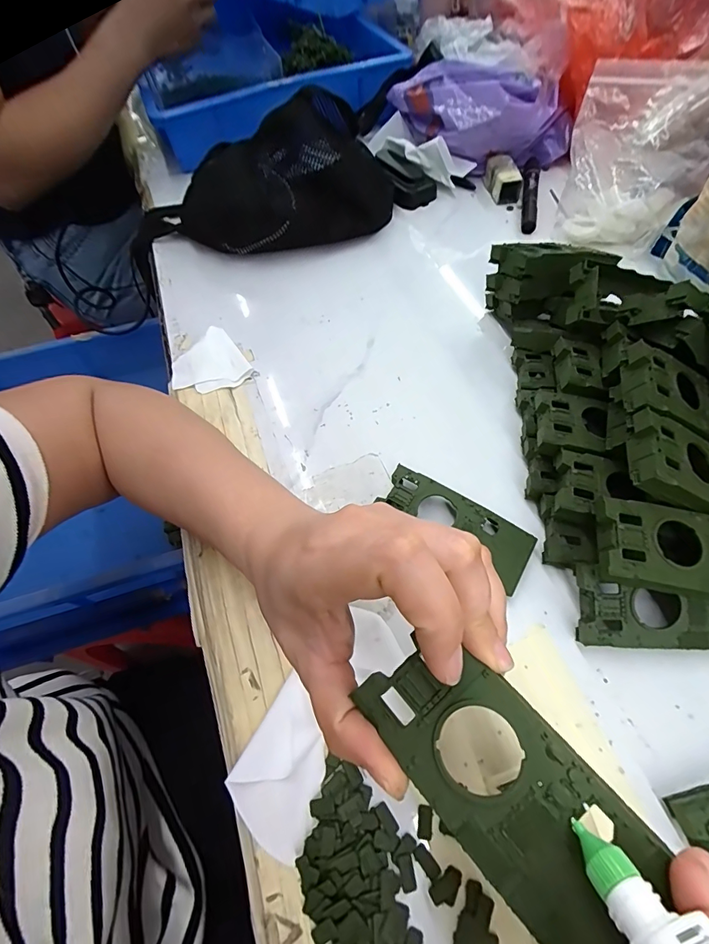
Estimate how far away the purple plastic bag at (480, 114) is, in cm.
49.8
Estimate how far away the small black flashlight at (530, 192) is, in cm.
49.0
